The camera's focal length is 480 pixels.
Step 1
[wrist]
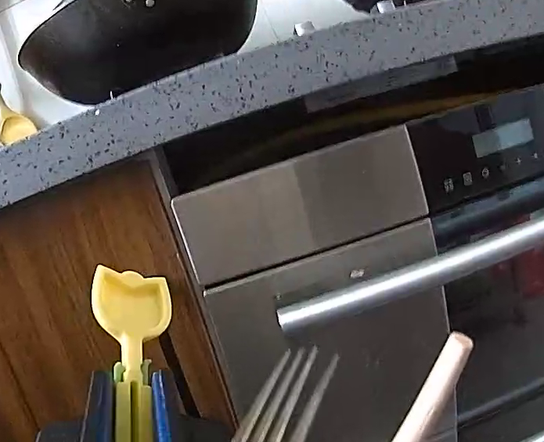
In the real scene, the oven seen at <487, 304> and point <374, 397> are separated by 133 millimetres, point to point.
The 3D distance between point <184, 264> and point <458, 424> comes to 313 millimetres.
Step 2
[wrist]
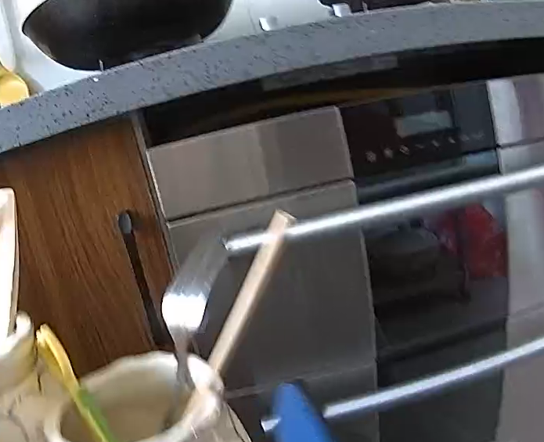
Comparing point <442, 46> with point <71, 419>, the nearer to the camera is point <71, 419>.
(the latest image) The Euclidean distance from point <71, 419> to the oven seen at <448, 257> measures 457 millimetres.
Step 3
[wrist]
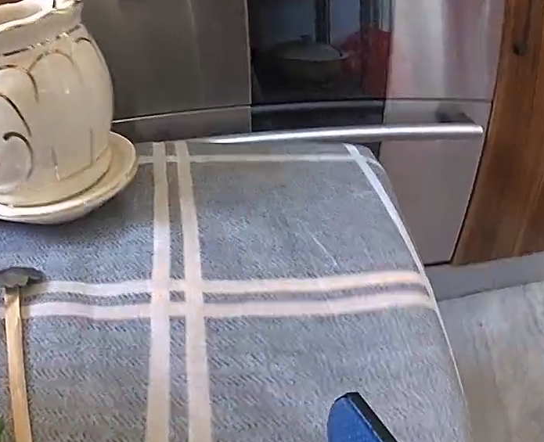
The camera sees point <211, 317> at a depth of 201 millimetres.
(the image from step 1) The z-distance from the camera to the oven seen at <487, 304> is 407 millimetres.
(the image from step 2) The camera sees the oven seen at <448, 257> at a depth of 536 millimetres.
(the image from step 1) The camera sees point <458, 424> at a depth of 425 millimetres.
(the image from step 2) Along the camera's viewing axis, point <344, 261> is 515 millimetres out.
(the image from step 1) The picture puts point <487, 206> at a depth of 394 millimetres.
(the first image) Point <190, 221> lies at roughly 369 millimetres from the camera.
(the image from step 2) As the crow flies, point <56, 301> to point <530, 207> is 572 millimetres.
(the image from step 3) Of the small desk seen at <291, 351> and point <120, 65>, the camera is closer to the small desk seen at <291, 351>.
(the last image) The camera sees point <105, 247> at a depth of 237 millimetres.
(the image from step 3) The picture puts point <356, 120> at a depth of 653 millimetres.
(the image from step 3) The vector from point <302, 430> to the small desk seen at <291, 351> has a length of 37 millimetres.
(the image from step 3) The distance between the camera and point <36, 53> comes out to 190 millimetres.
